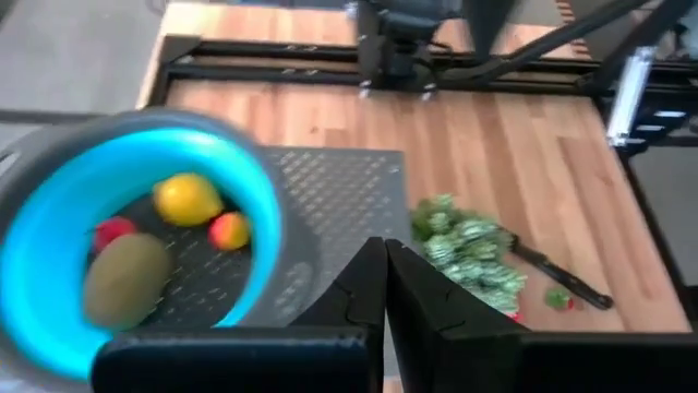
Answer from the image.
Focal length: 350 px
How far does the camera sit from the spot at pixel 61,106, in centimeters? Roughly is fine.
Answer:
About 151 cm.
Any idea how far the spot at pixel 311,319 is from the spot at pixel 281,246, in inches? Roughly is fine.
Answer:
About 7 in.
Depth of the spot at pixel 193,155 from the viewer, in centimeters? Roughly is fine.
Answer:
About 29 cm.
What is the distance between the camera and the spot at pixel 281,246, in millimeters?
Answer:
About 234 mm.
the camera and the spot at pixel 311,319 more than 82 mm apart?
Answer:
No.
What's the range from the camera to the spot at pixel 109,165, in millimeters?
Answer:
About 280 mm.
